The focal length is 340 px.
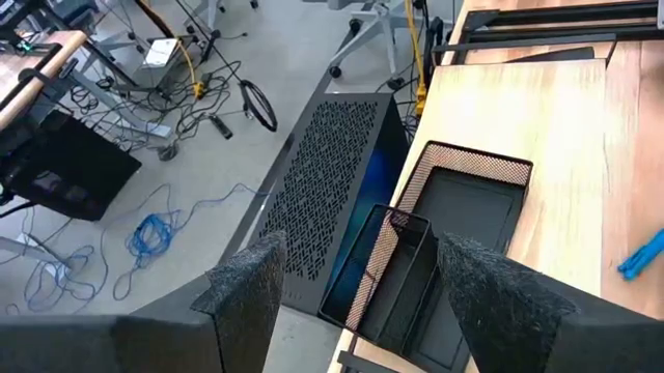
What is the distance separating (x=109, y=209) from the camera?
2.020 m

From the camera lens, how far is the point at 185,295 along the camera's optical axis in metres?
0.064

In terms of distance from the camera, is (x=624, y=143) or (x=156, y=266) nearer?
(x=624, y=143)

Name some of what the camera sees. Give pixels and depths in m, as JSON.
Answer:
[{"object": "organizer", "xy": [455, 224], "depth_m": 0.356}]

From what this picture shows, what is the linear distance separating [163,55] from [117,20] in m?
1.177

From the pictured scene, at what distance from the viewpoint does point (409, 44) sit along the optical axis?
1778mm

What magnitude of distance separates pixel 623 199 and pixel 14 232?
3088 mm

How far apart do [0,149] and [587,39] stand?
2.307m

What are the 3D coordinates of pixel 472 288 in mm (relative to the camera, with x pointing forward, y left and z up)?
(85, -35, -25)

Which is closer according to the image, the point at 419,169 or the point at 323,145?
the point at 419,169

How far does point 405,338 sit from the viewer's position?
31.2cm

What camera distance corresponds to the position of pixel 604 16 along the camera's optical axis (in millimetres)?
583

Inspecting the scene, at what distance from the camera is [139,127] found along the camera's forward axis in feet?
7.330

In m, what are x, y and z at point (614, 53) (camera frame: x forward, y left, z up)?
(0.555, -0.468, 0.229)

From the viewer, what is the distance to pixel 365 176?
80.1 centimetres

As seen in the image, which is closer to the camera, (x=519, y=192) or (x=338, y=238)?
(x=519, y=192)

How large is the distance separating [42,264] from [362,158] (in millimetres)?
2226

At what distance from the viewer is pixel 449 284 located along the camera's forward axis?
0.319 feet
